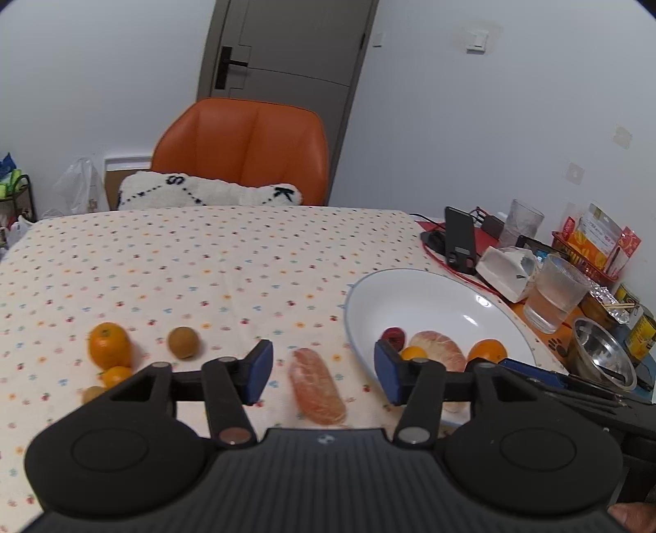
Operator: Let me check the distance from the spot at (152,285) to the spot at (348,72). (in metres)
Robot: Roughly 1.718 m in a straight line.
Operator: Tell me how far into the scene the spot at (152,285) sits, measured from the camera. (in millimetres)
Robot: Estimated at 281 mm.
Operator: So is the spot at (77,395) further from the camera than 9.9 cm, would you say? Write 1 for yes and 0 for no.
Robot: 1
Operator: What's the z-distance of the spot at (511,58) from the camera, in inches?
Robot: It's about 27.7 in away.
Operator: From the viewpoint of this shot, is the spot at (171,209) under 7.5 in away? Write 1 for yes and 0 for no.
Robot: 0
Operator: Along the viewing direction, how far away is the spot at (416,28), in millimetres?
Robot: Roughly 1057 mm.
